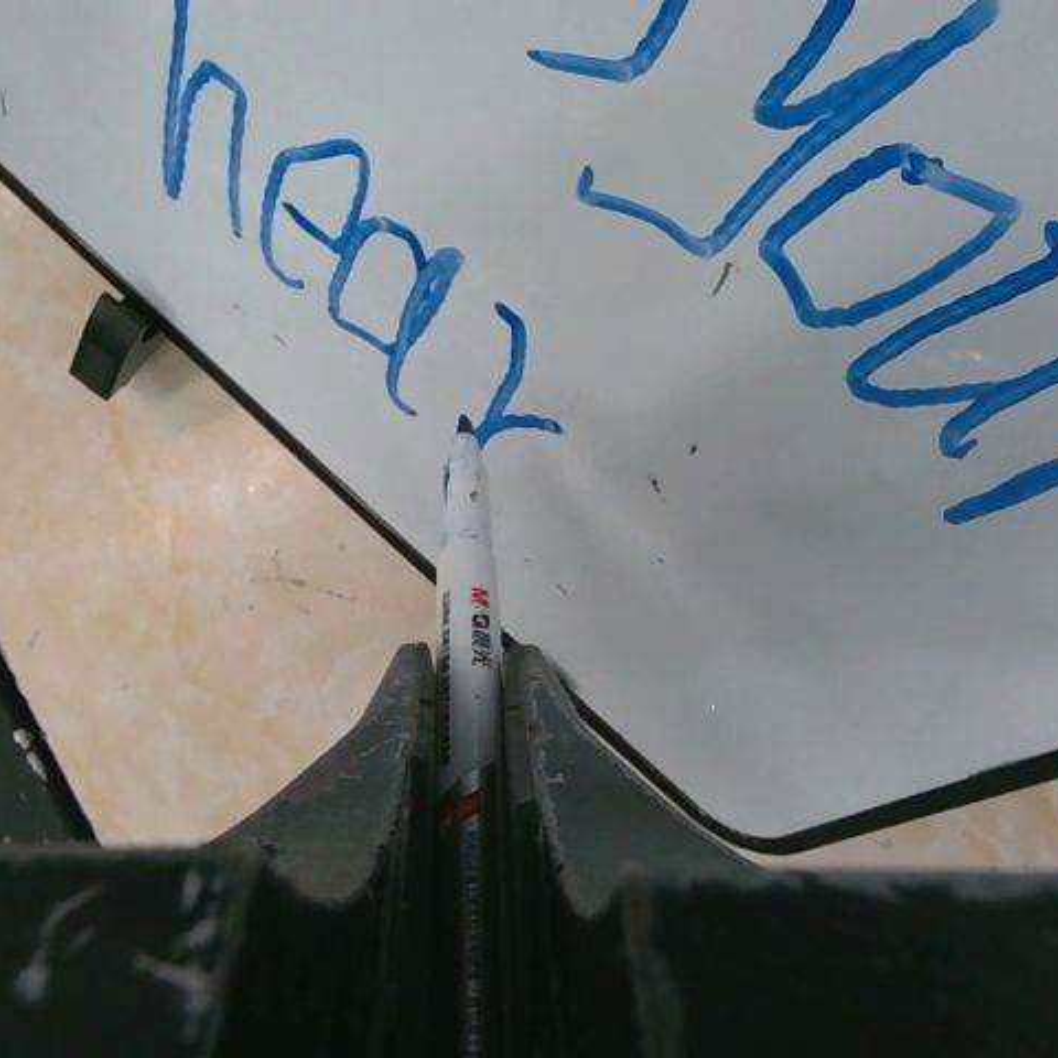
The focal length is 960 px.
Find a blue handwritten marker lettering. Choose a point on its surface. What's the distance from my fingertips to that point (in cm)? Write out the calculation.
Where the fingertips would meet: pixel (482, 668), depth ≈ 14.9 cm
Blue handwritten marker lettering: pixel (900, 155), depth ≈ 12.9 cm
Ahead = object depth − fingertip depth = 12.9 − 14.9 = -2.0 cm
Right of the fingertips ≈ 5.8 cm
Down from the fingertips ≈ -7.2 cm
Straight-line distance = √(ahead² + right² + down²) = √((-2.0)² + 5.8² + (-7.2)²) = 9.5 cm
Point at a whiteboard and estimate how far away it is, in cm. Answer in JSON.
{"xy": [937, 276], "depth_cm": 13.6}
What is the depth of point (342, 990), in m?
0.047
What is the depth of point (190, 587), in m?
0.287
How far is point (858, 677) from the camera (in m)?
0.191
